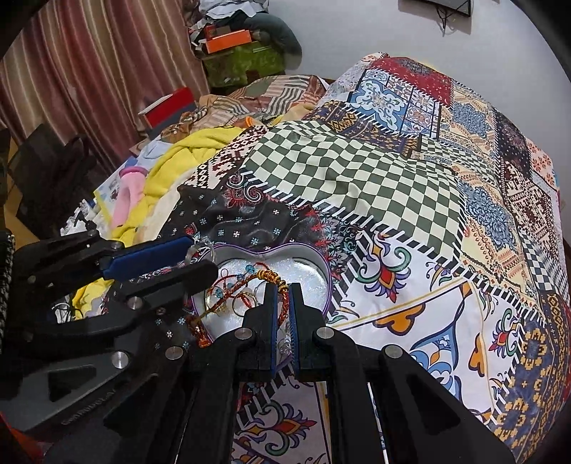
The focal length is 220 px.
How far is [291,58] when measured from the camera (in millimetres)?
1251

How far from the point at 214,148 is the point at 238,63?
3.733 ft

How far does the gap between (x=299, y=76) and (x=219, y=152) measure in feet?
2.570

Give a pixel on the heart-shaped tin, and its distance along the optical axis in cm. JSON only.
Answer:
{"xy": [314, 257], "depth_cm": 15.5}

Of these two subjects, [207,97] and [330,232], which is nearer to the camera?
[330,232]

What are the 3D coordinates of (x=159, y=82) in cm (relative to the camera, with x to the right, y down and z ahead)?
(-86.3, -112.1, 114.4)

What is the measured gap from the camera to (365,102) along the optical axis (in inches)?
14.67

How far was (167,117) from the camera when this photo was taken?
86.5 centimetres

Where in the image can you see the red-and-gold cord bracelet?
(228, 296)

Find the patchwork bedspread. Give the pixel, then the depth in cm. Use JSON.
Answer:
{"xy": [392, 178], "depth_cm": 19.4}

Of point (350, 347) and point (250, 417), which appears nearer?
point (350, 347)

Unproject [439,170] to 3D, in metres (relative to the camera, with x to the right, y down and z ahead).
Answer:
(0.225, -0.091, 0.238)

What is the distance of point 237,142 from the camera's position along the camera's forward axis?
309 mm

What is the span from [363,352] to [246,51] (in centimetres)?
155.3

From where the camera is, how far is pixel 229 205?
0.691 feet

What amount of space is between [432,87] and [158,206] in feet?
2.261

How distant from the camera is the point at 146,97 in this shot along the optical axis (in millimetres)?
1153

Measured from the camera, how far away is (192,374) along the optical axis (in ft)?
0.199

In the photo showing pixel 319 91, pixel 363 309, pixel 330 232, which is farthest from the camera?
pixel 319 91

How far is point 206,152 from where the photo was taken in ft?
1.263
